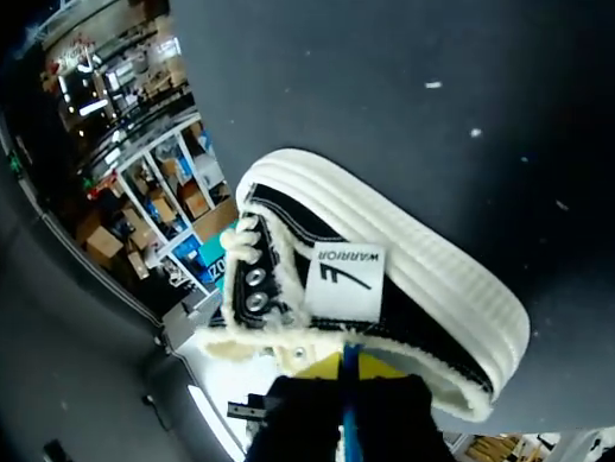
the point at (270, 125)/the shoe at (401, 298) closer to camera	shoe at (401, 298)
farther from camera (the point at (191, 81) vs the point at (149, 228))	point at (149, 228)
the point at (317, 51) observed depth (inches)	4.2
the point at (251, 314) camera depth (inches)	4.5
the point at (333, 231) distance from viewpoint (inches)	5.2
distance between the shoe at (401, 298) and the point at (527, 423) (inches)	7.7
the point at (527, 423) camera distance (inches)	3.9
